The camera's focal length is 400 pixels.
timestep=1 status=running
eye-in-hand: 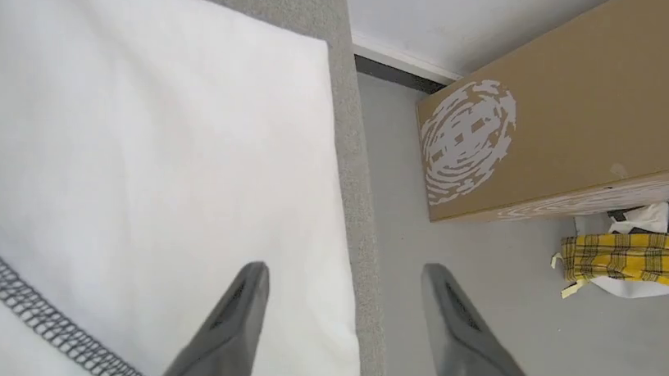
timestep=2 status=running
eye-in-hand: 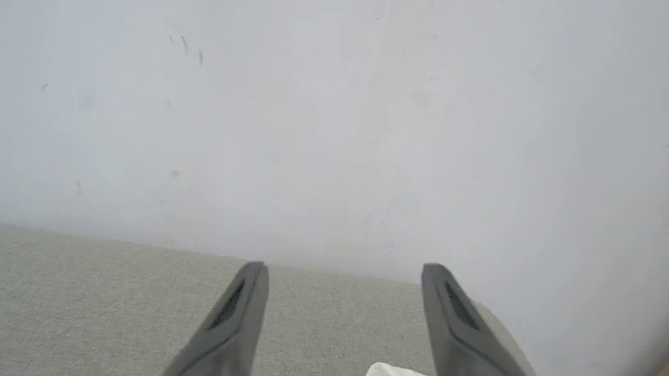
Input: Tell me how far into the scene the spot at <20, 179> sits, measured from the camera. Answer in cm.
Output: 53.2 centimeters
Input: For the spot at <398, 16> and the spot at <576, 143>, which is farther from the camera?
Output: the spot at <576, 143>
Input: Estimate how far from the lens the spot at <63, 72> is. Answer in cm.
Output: 47.6 centimeters
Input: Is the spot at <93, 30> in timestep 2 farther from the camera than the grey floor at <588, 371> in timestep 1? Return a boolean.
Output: false
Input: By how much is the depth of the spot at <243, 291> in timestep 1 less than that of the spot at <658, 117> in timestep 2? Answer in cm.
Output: 43.4 centimeters
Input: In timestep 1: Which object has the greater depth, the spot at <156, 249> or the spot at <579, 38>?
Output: the spot at <579, 38>
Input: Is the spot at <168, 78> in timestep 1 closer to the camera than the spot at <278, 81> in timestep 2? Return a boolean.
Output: true
